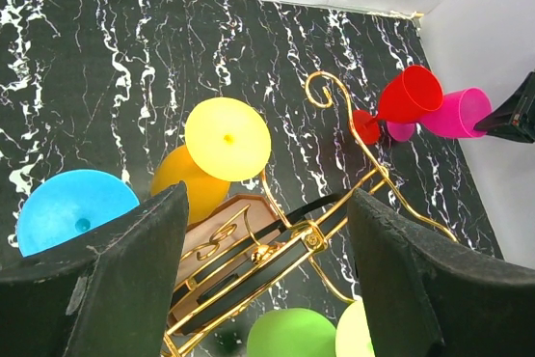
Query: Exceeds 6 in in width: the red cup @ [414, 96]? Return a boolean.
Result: false
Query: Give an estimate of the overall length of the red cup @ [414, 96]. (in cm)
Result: Roughly 10.7 cm.
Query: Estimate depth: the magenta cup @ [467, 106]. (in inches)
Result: The magenta cup @ [467, 106] sits about 25.3 in away.
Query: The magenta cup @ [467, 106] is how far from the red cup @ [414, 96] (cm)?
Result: I'd say 9.0 cm.
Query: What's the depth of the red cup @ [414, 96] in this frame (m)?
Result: Looks like 0.652 m.
